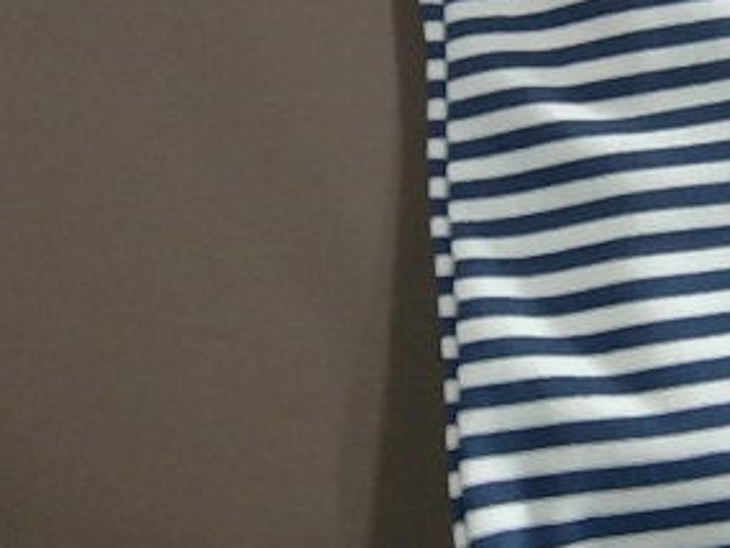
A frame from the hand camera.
distance camera the spot at pixel [365, 398]
a: 18.2 centimeters
b: 7.4 centimeters
c: 11.6 centimeters
Answer: a
Find the real distance, not the image one, between the spot at pixel [60, 44] and the spot at pixel [370, 14].
a: 4.9 centimeters
b: 1.8 centimeters
c: 8.0 centimeters
d: 2.9 centimeters
Answer: a
Range to the spot at pixel [344, 262]?
a: 12.0 centimeters
b: 18.5 centimeters
c: 7.8 centimeters
d: 28.5 centimeters
Answer: b
Tell me the distance between the spot at pixel [365, 398] and the spot at pixel [308, 454].
Answer: 1.2 centimeters
What's the camera depth reading for the spot at pixel [418, 167]?
a: 33.3 centimeters
b: 58.9 centimeters
c: 18.8 centimeters
Answer: c
Distance of the spot at pixel [167, 213] from camera < 8 centimeters?
a: Yes
b: No
Answer: b
